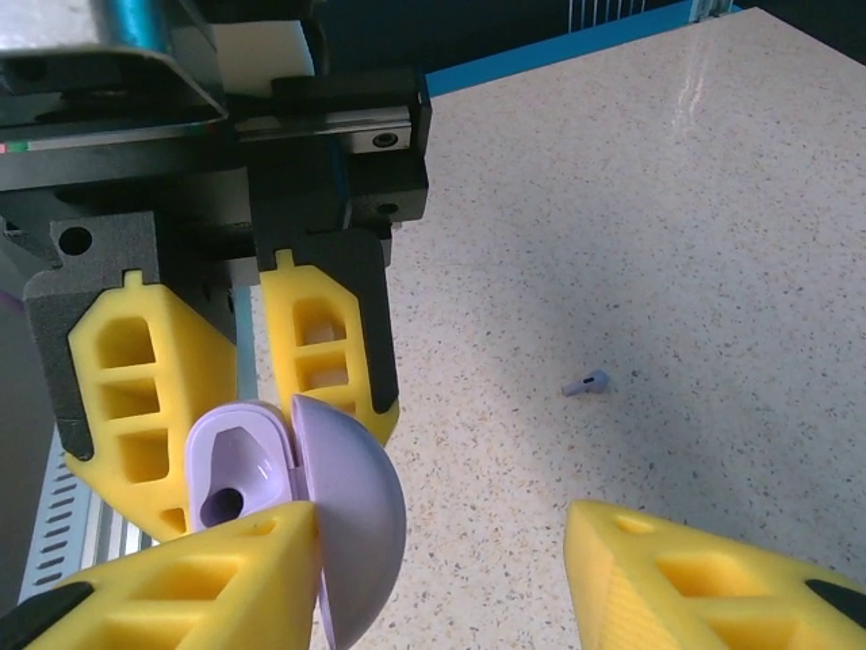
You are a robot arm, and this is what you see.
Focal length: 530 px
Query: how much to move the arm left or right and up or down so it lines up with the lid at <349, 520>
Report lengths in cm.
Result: Left by 1.6 cm; up by 0.3 cm
